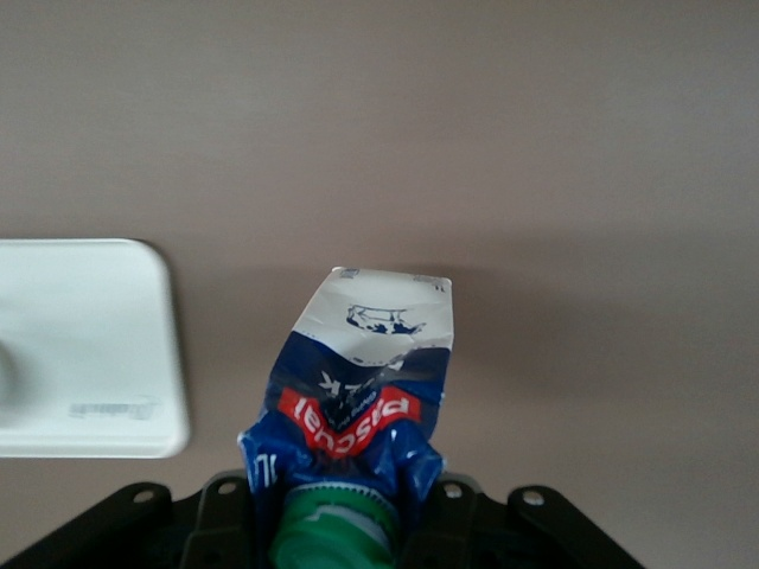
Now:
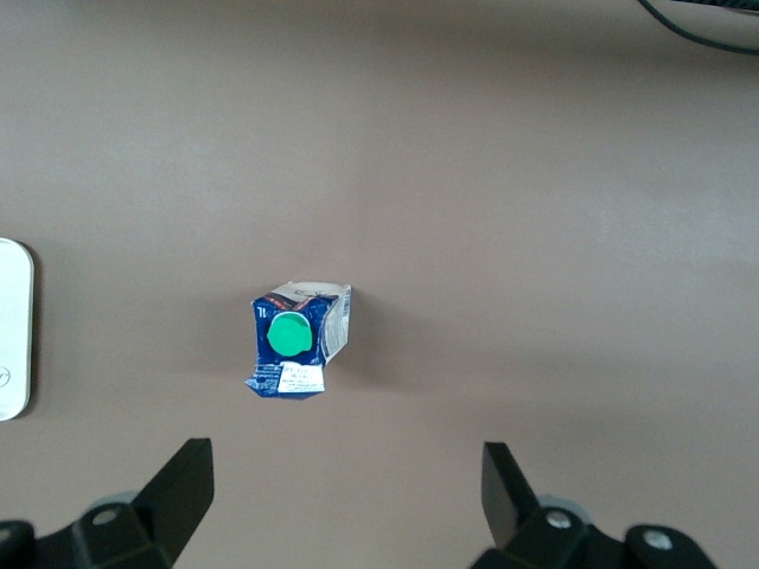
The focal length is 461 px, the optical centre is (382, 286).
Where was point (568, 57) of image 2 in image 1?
out of view
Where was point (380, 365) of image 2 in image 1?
[627, 350]
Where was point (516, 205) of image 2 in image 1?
out of view
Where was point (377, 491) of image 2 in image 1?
[618, 496]
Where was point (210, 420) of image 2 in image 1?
hidden
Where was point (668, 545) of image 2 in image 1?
on the gripper
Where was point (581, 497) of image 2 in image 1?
out of view
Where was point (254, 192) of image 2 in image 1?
[452, 133]
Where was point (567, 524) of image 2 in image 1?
on the gripper
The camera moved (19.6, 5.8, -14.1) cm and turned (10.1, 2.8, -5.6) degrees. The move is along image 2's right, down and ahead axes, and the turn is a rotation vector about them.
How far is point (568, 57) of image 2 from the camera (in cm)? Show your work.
In image 1: out of view, so can't triangulate
Estimated depth ~ 51.8 cm
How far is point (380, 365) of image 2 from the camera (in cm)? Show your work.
In image 1: (627, 350)
Lens distortion: small
Corrected for the turn = (627, 350) rotated by (-10.1, -2.8, 5.6) degrees = (598, 457)
Parallax in x = 598 - 380 = 218 px
Pixels from centre = 598 - 382 = 216 px
Depth = (focal length * move right - pixels from centre * move ahead) / parallax = (461 * 19.6 - 216 * (-14.1)) / 218 = (9035.6 - (-3045.6)) / 218 = 12081.2 / 218 = 55.4 cm
